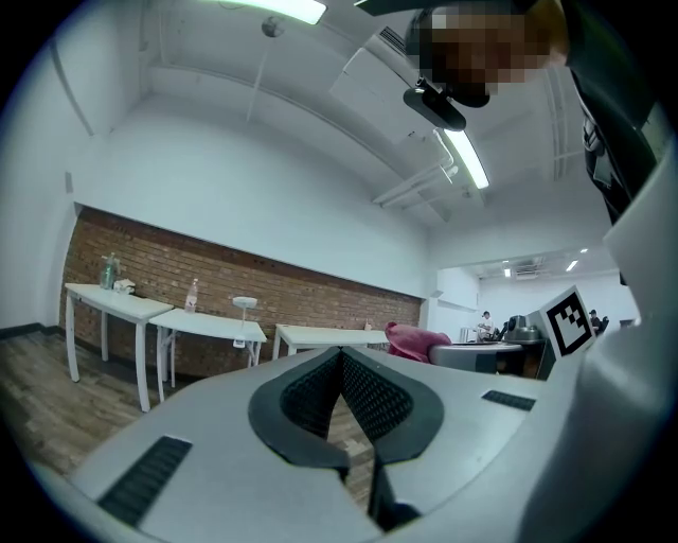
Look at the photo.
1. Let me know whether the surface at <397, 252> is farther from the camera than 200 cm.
Yep.
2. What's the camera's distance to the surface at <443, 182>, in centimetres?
224.9 cm.
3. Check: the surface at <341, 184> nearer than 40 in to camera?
Nope.
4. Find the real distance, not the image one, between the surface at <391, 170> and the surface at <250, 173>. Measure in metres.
1.979 m.
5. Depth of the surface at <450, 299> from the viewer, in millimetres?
3779 mm.
